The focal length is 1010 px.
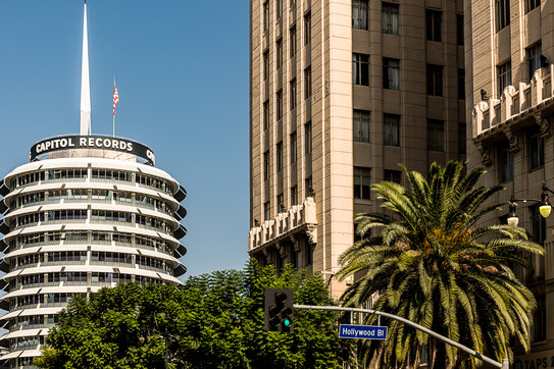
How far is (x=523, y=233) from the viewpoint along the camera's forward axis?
44.3 meters

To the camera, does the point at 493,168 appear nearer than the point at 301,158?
Yes

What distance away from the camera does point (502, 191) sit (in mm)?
51300

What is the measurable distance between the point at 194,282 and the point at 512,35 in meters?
25.4

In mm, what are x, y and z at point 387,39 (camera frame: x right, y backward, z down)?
(7698, -70722, -10157)

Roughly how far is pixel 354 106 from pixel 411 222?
24675 mm

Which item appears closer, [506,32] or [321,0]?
[506,32]

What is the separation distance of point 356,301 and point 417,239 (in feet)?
12.7

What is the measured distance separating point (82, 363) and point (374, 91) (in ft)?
97.8

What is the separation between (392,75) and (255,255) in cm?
1829

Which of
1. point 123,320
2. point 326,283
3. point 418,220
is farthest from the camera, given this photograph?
point 123,320

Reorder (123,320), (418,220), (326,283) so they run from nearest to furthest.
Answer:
(418,220)
(326,283)
(123,320)

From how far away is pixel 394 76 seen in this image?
70.5 meters

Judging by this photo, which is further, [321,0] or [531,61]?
[321,0]

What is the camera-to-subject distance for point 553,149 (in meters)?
46.7

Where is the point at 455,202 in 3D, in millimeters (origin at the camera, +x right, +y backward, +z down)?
(7938, -45140, 793)

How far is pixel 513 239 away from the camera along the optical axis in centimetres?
4475

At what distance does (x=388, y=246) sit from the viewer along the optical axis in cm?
4516

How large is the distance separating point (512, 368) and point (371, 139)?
2446cm

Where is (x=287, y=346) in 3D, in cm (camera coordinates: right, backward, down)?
(54, -5422, 864)

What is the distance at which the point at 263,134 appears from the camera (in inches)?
3140

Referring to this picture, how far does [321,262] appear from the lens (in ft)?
220

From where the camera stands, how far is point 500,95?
5196 centimetres
